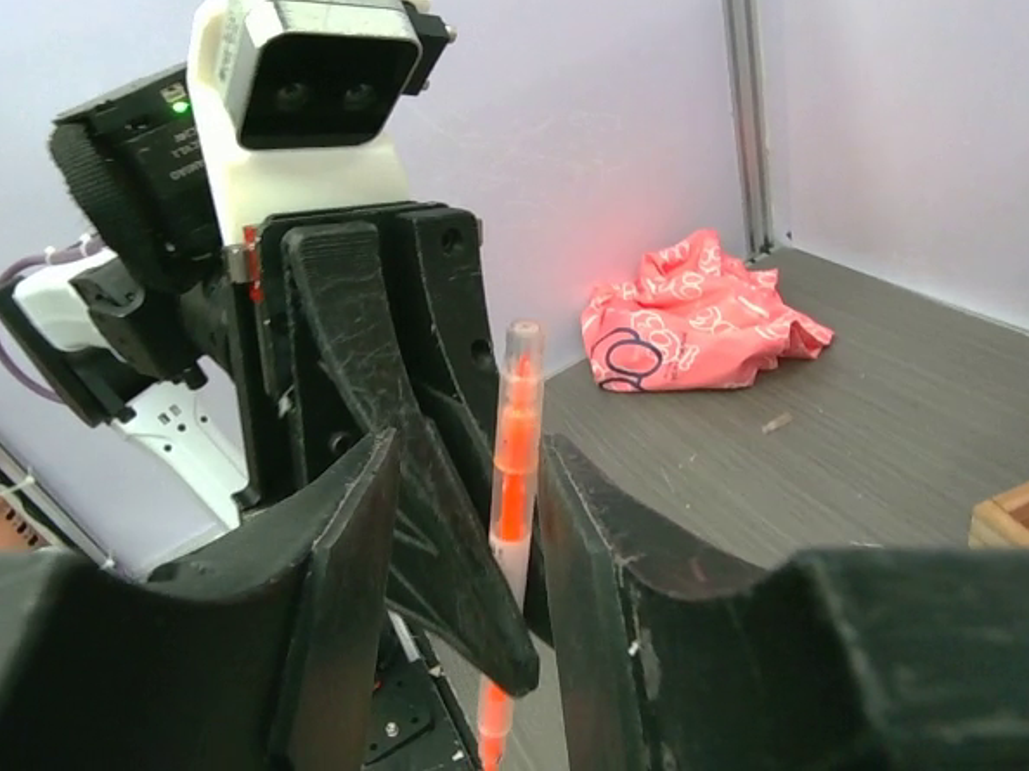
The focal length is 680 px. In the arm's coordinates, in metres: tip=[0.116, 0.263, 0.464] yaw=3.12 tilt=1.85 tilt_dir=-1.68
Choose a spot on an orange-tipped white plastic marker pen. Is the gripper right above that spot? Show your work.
Orange-tipped white plastic marker pen: pixel (522, 368)
Going straight down, the gripper lands at: (487, 494)
Gap right in the image ≈ 0.017 m
Gap up in the image ≈ 0.002 m
Image right, in the arm's axes = (cos(yaw), sin(yaw)) = (cos(3.12), sin(3.12)) = (-1.000, 0.022)
Image up, in the arm's axes = (-sin(yaw), cos(yaw)) = (-0.022, -1.000)
Move = gap right × image right + gap up × image up = 0.017 × (-1.000, 0.022) + 0.002 × (-0.022, -1.000) = (-0.017, -0.002) m
Target = tip + move = (0.116, 0.263) + (-0.017, -0.002) = (0.099, 0.261) m
Distance to move = √((-0.017)² + (-0.002)²) = 0.017 m
Lined up (within 0.02 m)? 0.017 < 0.02, so yes
